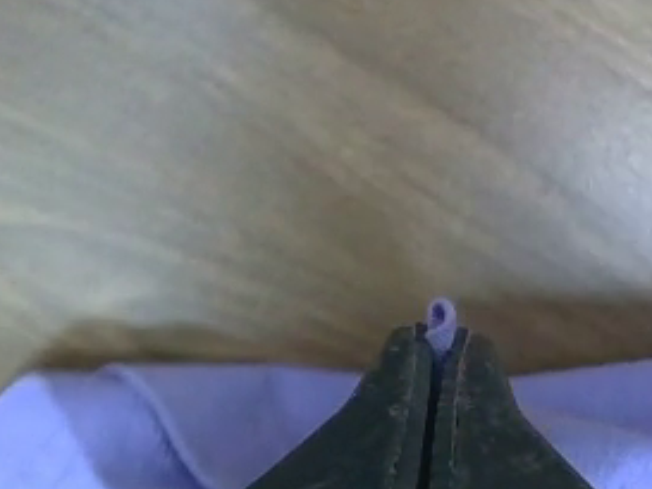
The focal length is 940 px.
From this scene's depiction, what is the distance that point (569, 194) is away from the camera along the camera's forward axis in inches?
6.66

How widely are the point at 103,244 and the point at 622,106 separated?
96 millimetres

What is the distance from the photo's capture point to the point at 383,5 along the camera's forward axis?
161 millimetres

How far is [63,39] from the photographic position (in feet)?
0.537

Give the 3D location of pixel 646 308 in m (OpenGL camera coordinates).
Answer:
(0.062, -0.013, -0.175)

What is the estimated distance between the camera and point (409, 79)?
16.4cm

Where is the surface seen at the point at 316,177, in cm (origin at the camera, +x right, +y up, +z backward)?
(-0.1, 1.2, -16.9)

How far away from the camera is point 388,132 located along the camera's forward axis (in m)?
0.167

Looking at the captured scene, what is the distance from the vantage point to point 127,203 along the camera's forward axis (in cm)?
17.1

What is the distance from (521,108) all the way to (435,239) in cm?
2.9

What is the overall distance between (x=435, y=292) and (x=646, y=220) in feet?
0.138

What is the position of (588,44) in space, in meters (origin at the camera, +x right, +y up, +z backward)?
(0.047, 0.036, -0.161)

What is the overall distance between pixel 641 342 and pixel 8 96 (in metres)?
0.123

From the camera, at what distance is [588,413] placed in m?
0.180

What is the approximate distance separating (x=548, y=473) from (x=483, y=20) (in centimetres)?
9.7

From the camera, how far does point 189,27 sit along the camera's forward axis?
16.2 centimetres

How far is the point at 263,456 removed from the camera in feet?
0.592
